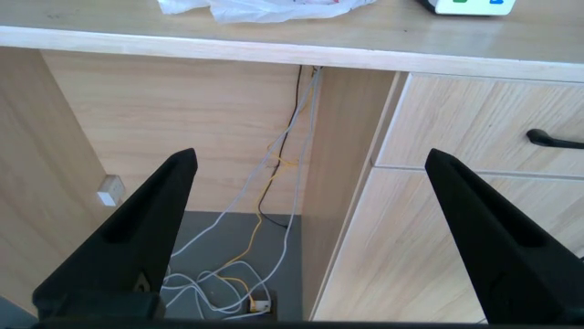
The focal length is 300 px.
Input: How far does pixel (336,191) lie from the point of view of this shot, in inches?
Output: 22.8
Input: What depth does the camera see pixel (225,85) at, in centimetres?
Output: 85.5
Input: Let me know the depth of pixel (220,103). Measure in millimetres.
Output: 901
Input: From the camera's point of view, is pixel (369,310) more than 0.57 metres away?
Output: Yes
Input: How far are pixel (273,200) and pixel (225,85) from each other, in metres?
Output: 0.530
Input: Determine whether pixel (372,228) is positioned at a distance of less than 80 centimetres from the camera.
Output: Yes
